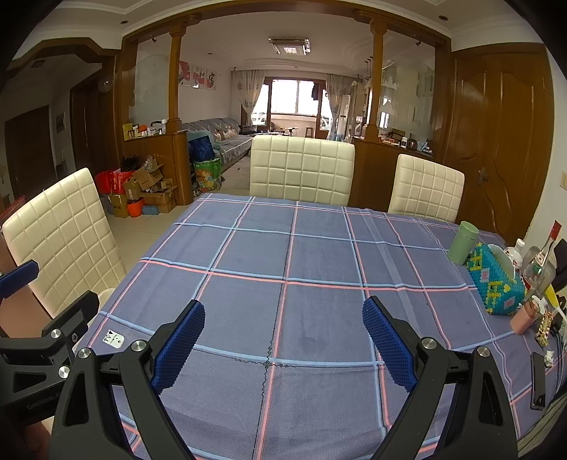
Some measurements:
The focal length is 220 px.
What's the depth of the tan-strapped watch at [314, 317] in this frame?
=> This image doesn't seem to have a tan-strapped watch in it.
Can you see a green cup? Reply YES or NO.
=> YES
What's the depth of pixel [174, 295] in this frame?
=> Around 35.5 cm
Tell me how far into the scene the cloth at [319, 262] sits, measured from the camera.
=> Around 46.5 cm
